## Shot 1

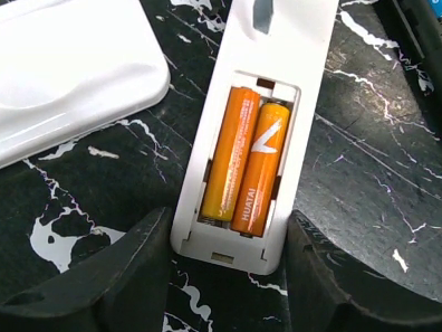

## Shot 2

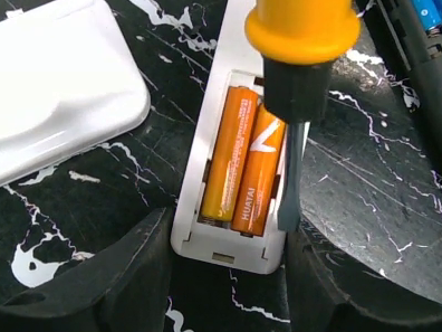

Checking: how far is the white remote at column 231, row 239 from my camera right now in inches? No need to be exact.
5
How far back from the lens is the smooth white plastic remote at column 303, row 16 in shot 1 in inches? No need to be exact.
6
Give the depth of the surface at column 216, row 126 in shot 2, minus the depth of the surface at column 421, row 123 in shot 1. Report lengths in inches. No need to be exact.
-1
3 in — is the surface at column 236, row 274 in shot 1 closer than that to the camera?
No.
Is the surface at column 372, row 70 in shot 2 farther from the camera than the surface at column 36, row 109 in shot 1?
Yes.
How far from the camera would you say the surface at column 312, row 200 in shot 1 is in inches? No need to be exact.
6
